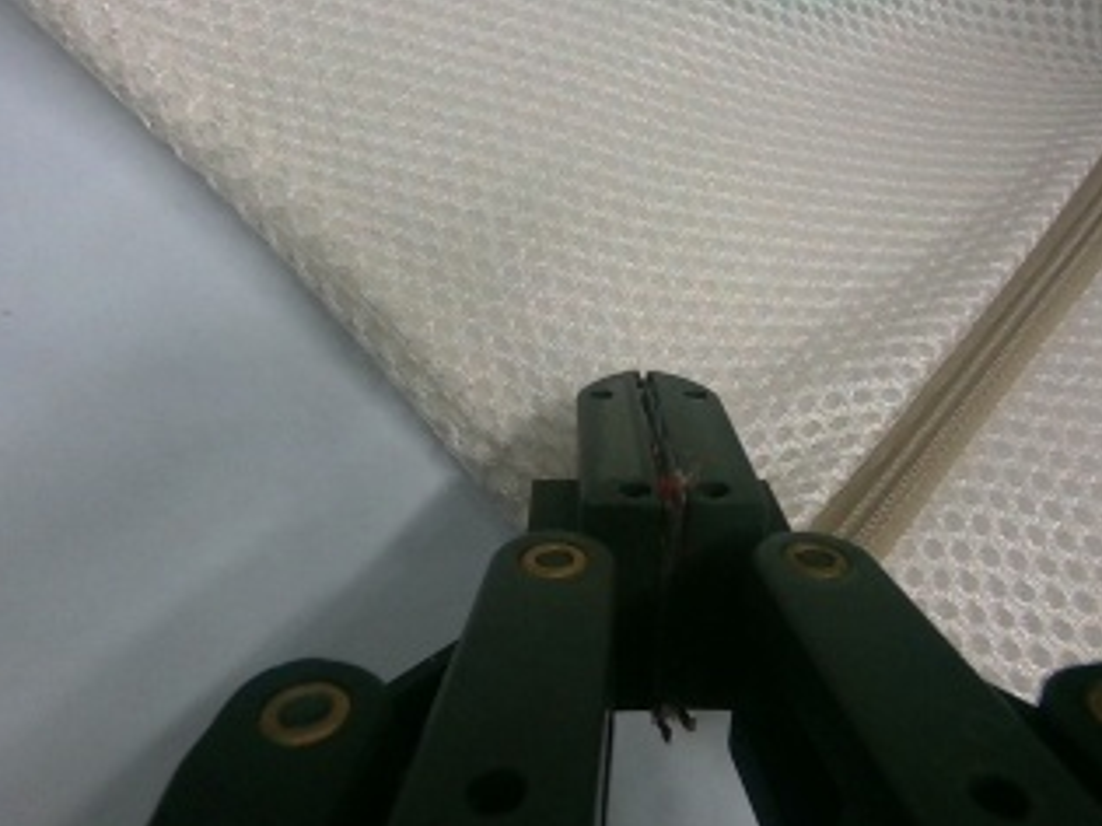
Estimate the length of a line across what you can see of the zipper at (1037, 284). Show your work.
True span ≈ 1.1 cm
Opposite edges: (1019, 270), (1067, 307)
Span in pixels = √((1067 - 1019)² + (307 - 270)²) = 61 px
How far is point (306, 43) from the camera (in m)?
0.127
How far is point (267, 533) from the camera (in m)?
0.102
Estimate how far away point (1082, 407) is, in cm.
13.5
